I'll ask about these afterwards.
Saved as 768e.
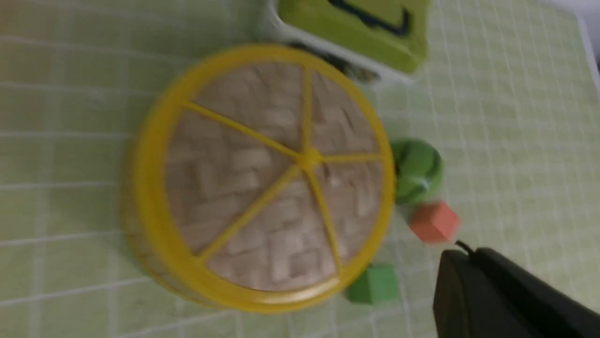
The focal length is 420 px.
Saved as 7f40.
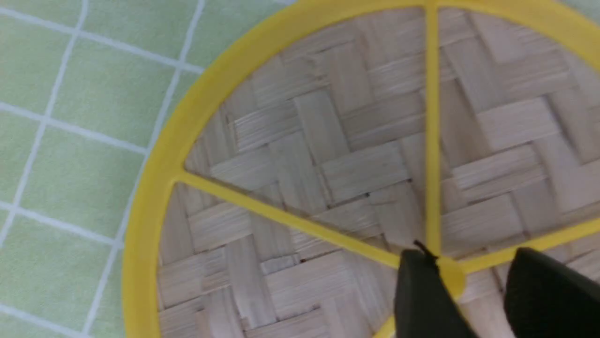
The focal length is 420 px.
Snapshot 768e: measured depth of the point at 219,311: 0.365 m
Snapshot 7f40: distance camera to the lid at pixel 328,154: 0.165 m
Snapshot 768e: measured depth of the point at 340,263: 0.322 m
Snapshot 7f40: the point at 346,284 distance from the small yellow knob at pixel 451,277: 0.037 m
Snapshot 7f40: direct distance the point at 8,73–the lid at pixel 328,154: 0.160 m
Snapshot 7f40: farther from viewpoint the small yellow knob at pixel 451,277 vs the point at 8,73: the point at 8,73
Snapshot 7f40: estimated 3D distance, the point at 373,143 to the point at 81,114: 0.136 m
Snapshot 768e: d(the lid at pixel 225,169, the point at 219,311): 0.142 m
